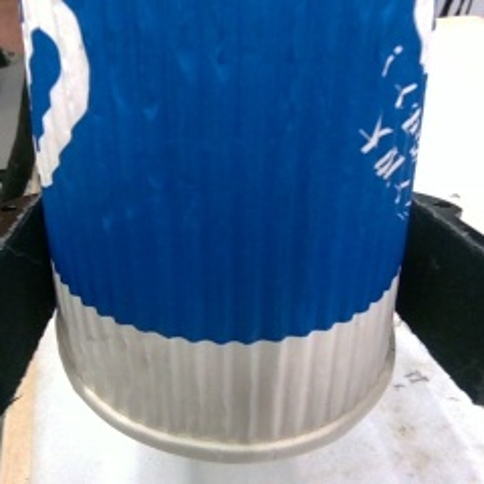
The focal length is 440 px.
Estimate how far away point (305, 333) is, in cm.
7.5
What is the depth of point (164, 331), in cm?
7.5
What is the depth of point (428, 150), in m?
0.318
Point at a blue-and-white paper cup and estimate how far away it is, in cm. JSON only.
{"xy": [228, 111], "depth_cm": 5.9}
